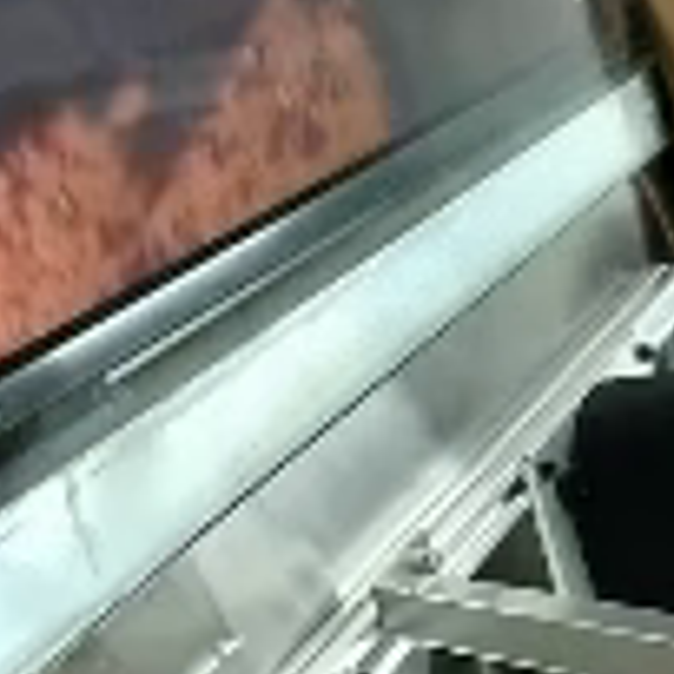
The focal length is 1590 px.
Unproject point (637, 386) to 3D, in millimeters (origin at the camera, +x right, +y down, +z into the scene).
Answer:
(122, 20, 644)

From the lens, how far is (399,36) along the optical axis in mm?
622

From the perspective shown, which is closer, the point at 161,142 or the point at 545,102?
the point at 161,142

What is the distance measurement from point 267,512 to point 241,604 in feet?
0.11

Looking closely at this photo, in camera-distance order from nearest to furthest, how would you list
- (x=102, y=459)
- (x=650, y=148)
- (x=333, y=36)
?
(x=102, y=459)
(x=333, y=36)
(x=650, y=148)

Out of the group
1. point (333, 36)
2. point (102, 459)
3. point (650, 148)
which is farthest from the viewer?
point (650, 148)

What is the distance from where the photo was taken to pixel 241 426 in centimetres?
47.1

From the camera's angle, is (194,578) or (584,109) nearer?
(194,578)

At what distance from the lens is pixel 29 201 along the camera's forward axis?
0.43m

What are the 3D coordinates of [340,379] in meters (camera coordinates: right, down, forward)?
(0.001, 0.014, 0.524)

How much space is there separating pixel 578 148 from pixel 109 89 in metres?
0.32

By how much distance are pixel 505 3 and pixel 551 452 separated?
20.6 centimetres

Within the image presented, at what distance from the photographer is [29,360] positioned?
425mm

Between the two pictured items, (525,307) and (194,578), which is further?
(525,307)

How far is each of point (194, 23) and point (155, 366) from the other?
117mm

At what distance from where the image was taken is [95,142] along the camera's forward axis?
1.511 ft

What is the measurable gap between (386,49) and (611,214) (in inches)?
7.50

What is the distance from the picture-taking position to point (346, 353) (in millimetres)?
530

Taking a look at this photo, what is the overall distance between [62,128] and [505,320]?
0.24 meters

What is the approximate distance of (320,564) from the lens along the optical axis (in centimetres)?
50.0

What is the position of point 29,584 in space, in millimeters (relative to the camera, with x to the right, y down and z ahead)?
(-76, 61, 386)

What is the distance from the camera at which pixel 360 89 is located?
592 millimetres

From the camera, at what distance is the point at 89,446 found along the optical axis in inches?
16.39
